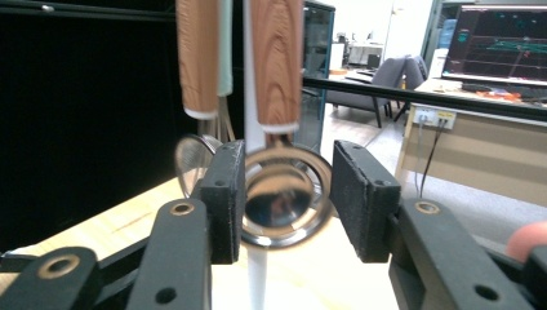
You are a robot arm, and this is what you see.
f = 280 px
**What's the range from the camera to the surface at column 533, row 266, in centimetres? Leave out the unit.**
5.7

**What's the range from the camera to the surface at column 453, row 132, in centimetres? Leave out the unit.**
129.3

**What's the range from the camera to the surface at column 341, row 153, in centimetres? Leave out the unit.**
9.8

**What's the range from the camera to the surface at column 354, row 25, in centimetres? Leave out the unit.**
452.8

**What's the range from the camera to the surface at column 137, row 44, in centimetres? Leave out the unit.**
116.4

